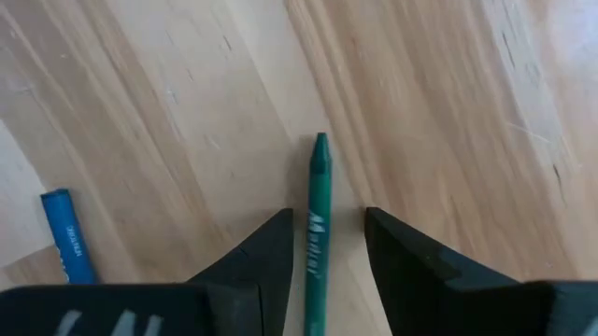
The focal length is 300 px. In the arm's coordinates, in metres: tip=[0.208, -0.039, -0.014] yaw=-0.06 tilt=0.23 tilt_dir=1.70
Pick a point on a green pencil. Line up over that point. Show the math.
Green pencil: at (320, 163)
Where the gripper would land: (334, 219)
Gap right in the image ≈ -0.004 m
Gap up in the image ≈ 0.022 m
Image right, in the arm's axes = (cos(yaw), sin(yaw)) = (cos(-0.06), sin(-0.06)) = (0.998, -0.060)
Image up, in the arm's axes = (-sin(yaw), cos(yaw)) = (0.060, 0.998)
Move = gap right × image right + gap up × image up = -0.004 × (0.998, -0.060) + 0.022 × (0.060, 0.998) = (-0.003, 0.022) m
Target = tip + move = (0.208, -0.039) + (-0.003, 0.022) = (0.205, -0.017) m
Length of the move = √((-0.003)² + 0.022²) = 0.022 m
Lined up already (within 0.02 m)? 0.022 ≥ 0.02, so no
